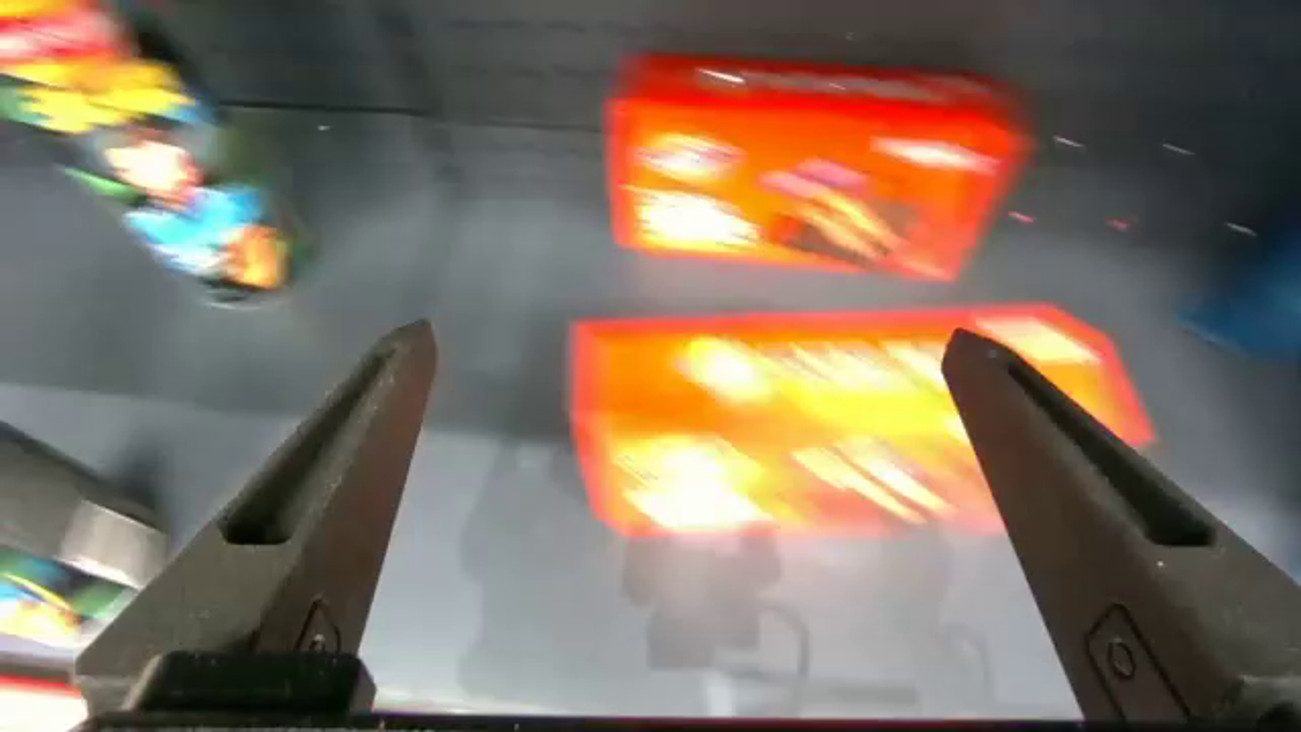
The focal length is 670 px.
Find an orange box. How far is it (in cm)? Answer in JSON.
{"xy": [793, 163], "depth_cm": 35.3}
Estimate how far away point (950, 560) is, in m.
0.31
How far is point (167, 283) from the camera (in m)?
0.41
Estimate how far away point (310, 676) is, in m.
0.06
